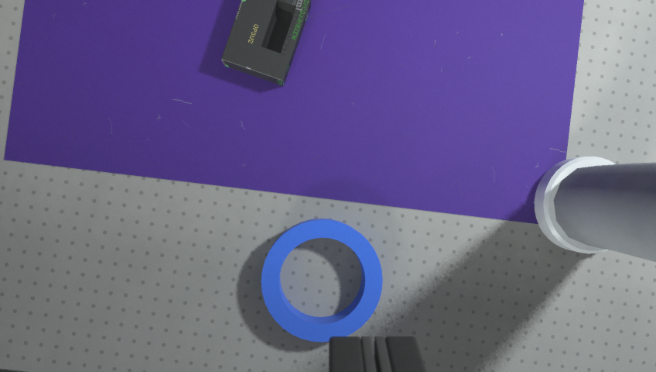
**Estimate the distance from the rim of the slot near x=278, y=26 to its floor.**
approximately 2cm

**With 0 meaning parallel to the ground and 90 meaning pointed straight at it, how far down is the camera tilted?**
approximately 86 degrees

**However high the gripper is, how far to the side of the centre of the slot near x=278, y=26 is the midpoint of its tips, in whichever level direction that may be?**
approximately 18cm

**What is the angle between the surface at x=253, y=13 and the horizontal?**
approximately 0 degrees

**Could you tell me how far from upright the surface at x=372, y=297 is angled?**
approximately 90 degrees

